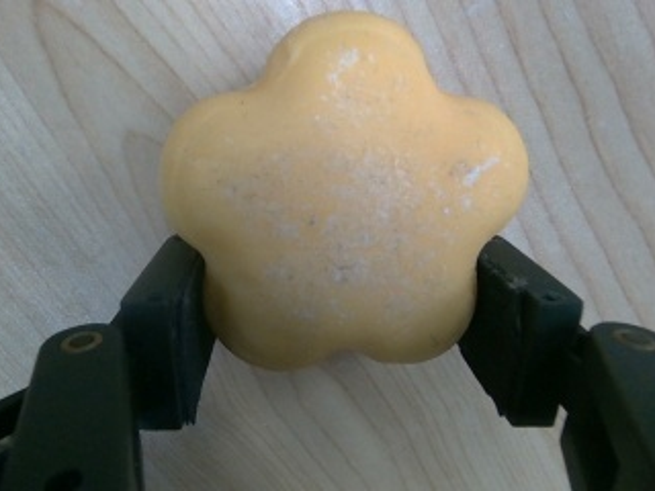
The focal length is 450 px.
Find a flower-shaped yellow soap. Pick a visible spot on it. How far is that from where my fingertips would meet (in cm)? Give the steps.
Where the fingertips would meet: at (341, 271), depth ≈ 11.2 cm
Flower-shaped yellow soap: at (344, 172), depth ≈ 6.7 cm
Ahead = object depth − fingertip depth = 6.7 − 11.2 = -4.5 cm
Right of the fingertips ≈ -0.3 cm
Down from the fingertips ≈ -1.7 cm
Distance = √(ahead² + right² + down²) = √((-4.5)² + (-0.3)² + (-1.7)²) = 4.8 cm
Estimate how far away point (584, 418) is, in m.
0.067
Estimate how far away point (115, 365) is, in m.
0.061
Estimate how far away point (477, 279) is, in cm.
8.3
